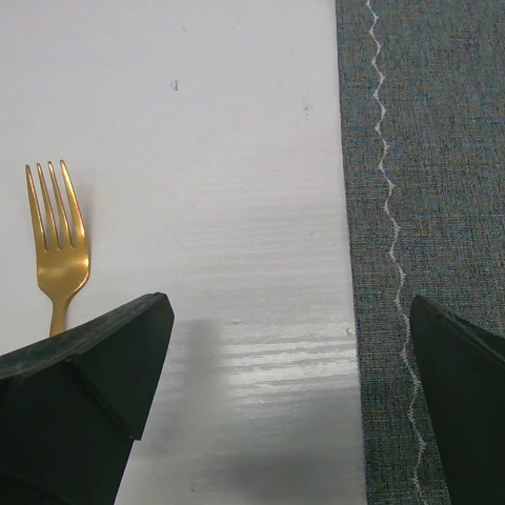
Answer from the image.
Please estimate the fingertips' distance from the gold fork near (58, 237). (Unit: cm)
12.6 cm

